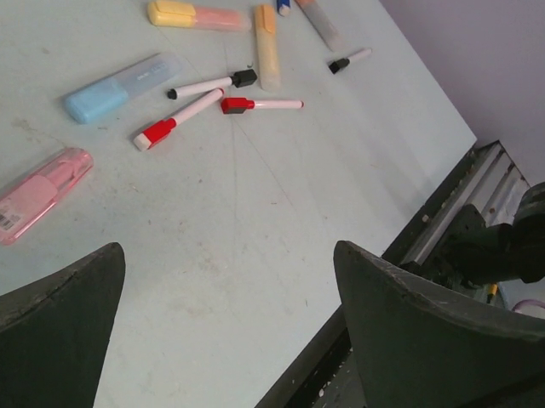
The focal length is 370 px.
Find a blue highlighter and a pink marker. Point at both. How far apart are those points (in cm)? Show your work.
Blue highlighter: at (89, 102), depth ≈ 27.4 cm
Pink marker: at (9, 216), depth ≈ 22.5 cm
Offset in the image plane ≈ 9.0 cm
Depth offset = 27.4 − 22.5 = 4.9 cm
Distance = √(offset in the image plane² + depth offset²) = √(9.0² + 4.9²) = 10.2 cm
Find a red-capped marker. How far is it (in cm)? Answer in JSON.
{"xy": [235, 105], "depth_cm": 35.2}
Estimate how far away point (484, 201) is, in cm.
53.6
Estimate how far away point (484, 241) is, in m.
0.405
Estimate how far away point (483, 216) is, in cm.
51.9
